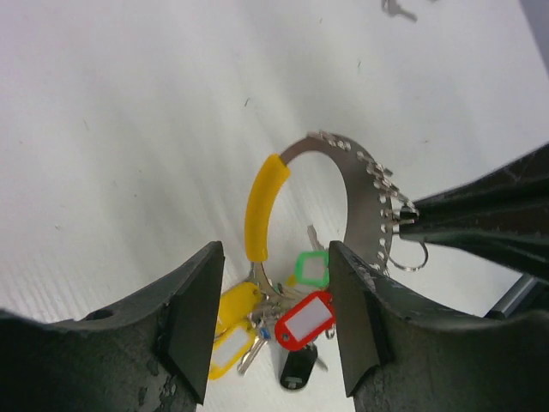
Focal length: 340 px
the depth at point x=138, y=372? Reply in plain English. The depth is 0.060m.
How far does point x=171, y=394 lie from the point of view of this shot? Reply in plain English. Close to 0.078m.
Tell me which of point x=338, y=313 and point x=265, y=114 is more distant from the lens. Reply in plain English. Point x=265, y=114 lies farther out.
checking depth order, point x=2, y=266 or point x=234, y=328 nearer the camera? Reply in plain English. Closer: point x=2, y=266
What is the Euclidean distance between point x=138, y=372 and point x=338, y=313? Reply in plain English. roughly 0.082m
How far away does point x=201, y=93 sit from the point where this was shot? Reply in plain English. I'd say 0.262m.
